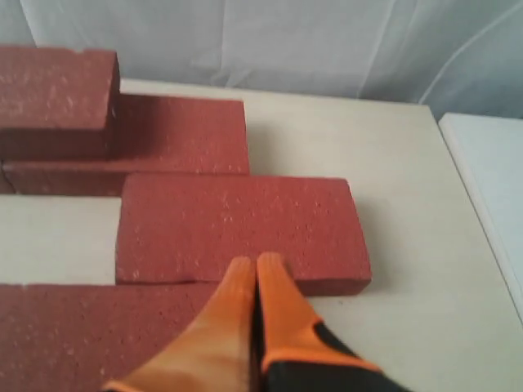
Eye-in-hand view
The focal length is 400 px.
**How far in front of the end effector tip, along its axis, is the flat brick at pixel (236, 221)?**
~0.246 metres

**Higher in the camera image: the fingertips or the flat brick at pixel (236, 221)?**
The flat brick at pixel (236, 221)

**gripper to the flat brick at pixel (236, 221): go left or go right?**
Left

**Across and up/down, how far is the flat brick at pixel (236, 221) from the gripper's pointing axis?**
Left 0.020 metres, then down 0.102 metres

